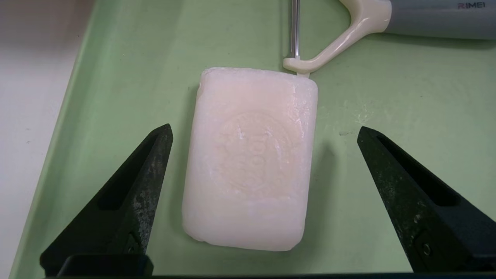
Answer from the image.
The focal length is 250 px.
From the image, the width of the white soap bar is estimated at 0.06 m.
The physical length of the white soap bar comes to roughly 0.08 m.
